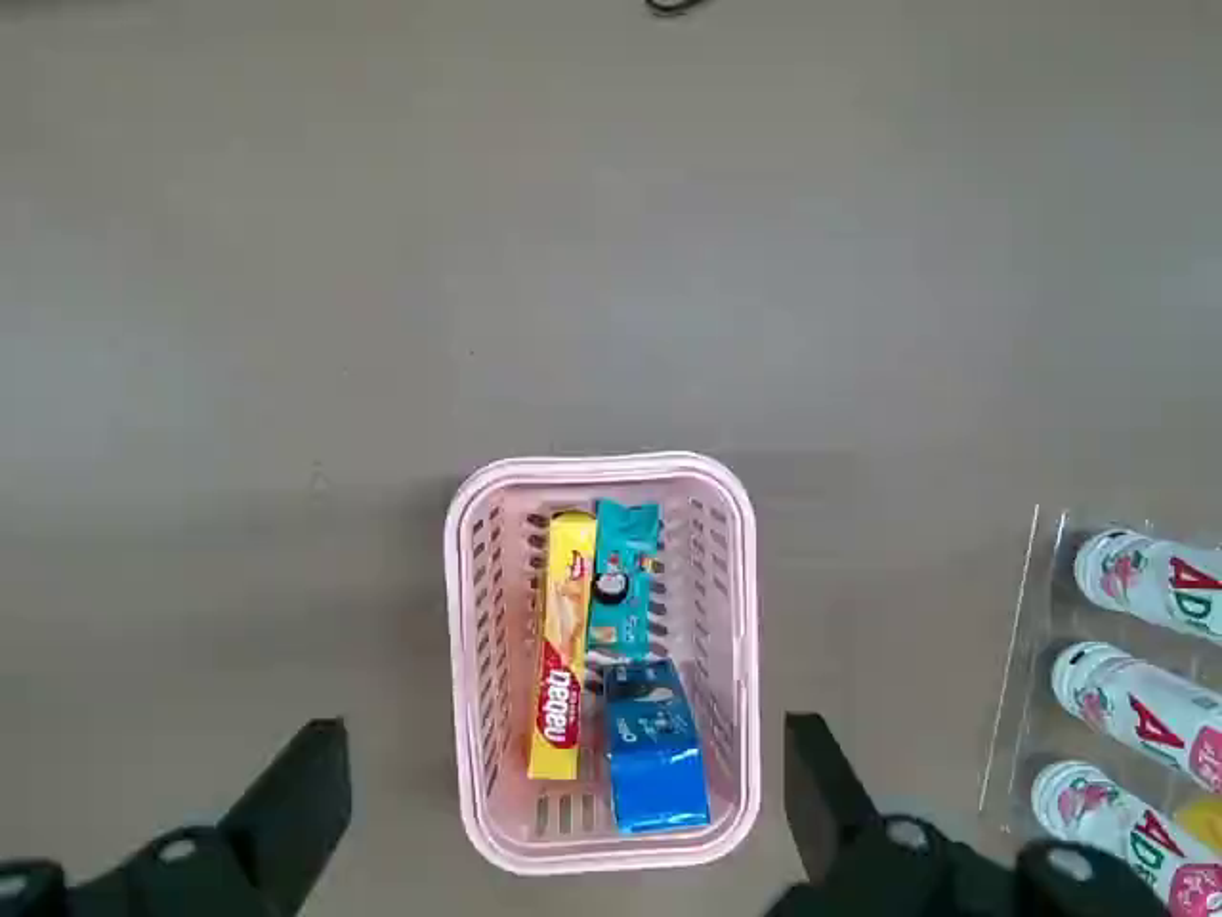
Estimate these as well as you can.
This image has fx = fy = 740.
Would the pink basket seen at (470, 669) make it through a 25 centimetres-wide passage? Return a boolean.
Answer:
true
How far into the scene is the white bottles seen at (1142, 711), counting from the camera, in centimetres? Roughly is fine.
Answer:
54
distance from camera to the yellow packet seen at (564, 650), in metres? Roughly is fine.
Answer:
0.53
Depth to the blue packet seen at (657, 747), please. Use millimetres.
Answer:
467
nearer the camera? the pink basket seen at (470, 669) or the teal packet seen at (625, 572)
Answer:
pink basket
